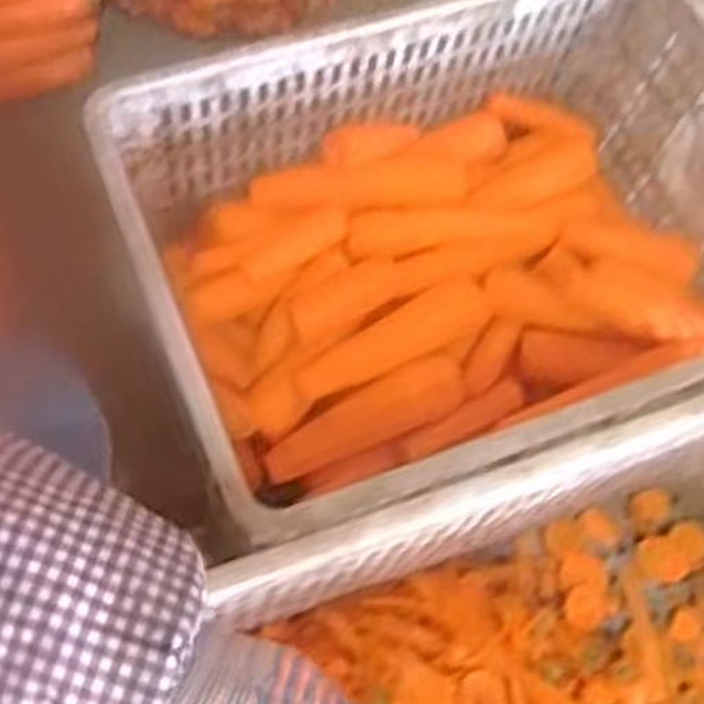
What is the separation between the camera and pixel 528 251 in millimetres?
861

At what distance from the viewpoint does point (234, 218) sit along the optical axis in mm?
844

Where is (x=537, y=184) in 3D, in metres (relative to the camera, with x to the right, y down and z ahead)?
(0.163, -0.150, 0.874)

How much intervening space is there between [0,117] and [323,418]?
418 millimetres

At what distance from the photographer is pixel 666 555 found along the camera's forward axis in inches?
34.22

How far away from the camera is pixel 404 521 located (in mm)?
587

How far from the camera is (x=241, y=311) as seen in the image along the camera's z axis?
0.834 m

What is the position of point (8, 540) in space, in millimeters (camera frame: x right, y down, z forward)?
(-108, 58, 324)

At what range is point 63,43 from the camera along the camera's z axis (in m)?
0.884

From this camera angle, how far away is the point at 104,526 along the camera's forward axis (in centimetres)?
34.0

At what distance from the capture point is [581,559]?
33.75 inches

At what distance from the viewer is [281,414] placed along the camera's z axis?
0.800 meters

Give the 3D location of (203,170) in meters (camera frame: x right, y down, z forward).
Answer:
(-0.124, -0.152, 0.820)

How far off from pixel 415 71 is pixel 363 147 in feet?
0.277
